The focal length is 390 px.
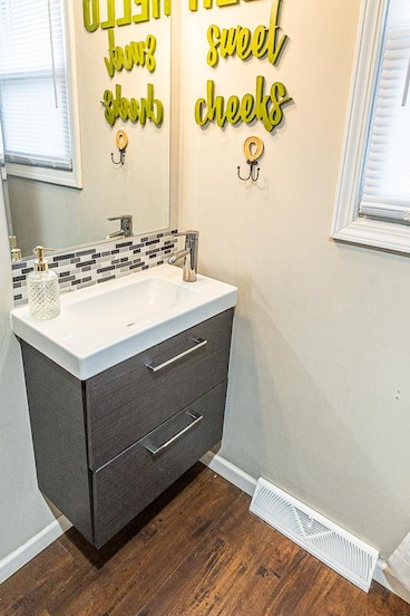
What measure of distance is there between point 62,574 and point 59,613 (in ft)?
0.40

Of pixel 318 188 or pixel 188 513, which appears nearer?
pixel 318 188

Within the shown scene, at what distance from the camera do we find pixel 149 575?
1528 mm

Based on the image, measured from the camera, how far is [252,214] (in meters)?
1.42

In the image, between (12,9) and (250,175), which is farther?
(250,175)

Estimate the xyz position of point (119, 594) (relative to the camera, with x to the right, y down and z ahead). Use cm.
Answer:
(-28, 93, 147)

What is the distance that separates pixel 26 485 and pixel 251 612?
0.85 meters

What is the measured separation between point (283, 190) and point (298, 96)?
0.98ft

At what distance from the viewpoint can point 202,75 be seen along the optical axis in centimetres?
136

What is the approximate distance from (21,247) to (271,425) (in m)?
1.14

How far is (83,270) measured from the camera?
1.38 m

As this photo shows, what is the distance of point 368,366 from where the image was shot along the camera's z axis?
4.29ft

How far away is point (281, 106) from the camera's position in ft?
3.96

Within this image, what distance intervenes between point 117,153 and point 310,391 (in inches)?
43.7

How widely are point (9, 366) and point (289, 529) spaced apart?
1216mm

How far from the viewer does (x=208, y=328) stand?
1.42 m

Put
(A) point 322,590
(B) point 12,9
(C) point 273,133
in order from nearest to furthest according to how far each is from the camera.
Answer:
(B) point 12,9 → (C) point 273,133 → (A) point 322,590

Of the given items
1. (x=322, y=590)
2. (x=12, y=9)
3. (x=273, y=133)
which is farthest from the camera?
(x=322, y=590)

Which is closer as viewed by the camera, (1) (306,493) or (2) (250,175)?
(2) (250,175)

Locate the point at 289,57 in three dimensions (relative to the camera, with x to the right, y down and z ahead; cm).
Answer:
(27, -80, 114)

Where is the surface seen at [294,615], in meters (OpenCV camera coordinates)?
(0.29, 0.97, 1.44)

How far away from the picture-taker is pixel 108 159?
4.47ft

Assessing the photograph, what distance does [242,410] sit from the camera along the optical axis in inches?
68.1
